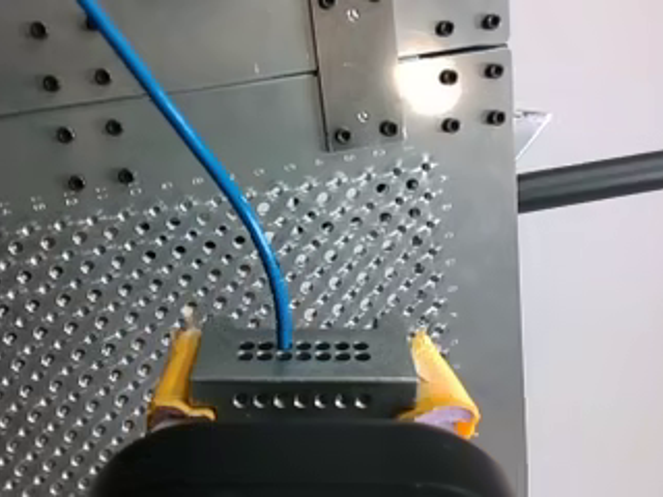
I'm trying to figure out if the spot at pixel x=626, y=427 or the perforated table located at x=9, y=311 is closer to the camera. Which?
perforated table located at x=9, y=311
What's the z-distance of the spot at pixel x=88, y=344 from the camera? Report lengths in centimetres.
41.3
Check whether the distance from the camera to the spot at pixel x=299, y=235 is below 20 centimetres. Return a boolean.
False
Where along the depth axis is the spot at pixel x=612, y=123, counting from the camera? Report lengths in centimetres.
53.3
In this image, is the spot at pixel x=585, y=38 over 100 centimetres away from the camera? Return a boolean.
False
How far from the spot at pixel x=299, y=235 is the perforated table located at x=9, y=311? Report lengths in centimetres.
19.7
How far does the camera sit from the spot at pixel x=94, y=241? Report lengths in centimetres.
39.6
